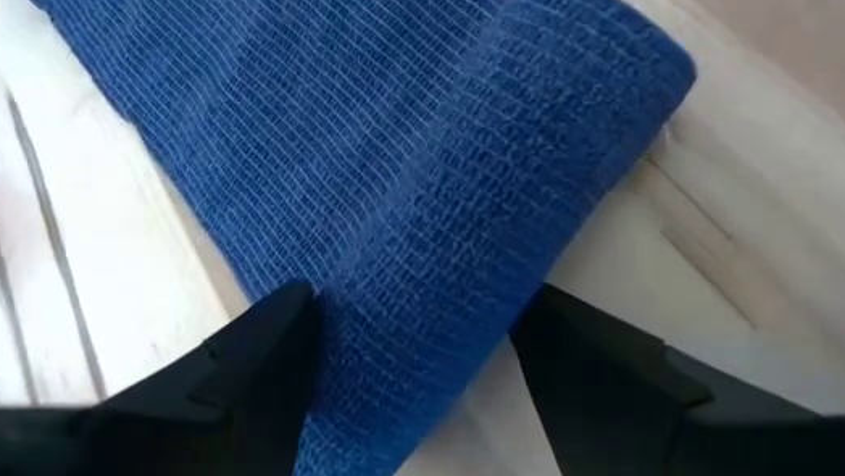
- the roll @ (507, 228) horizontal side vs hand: right
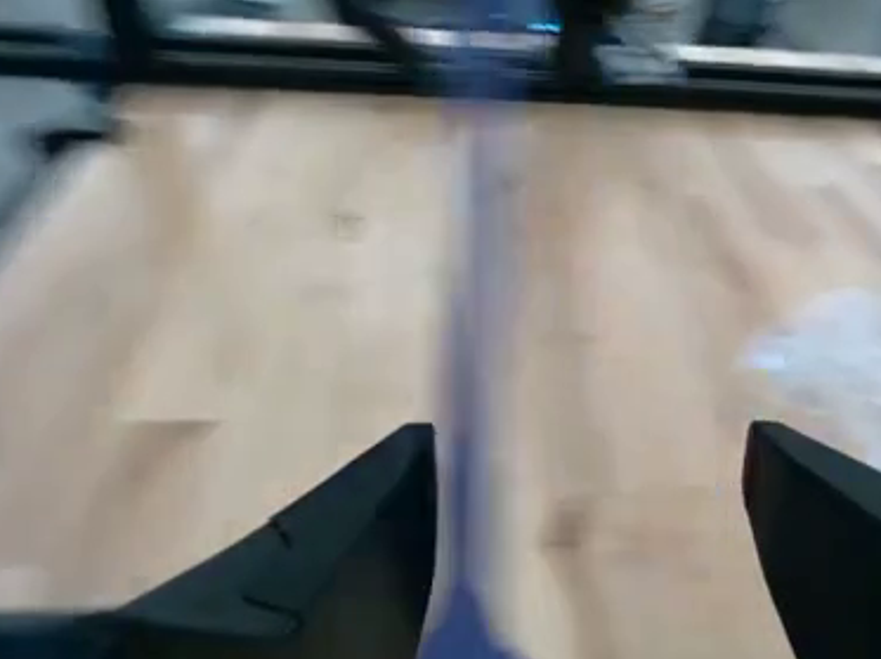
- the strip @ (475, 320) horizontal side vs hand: left
